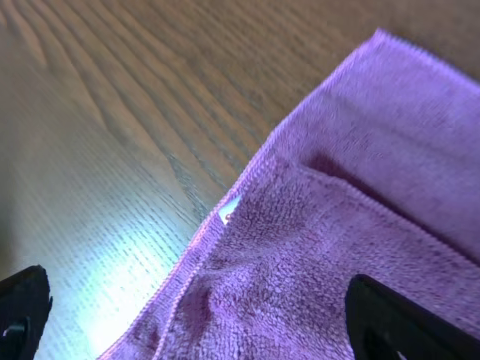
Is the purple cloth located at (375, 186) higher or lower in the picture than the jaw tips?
higher
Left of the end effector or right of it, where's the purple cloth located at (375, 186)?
right
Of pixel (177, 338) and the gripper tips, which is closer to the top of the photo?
the gripper tips
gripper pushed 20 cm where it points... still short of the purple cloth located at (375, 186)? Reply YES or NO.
NO
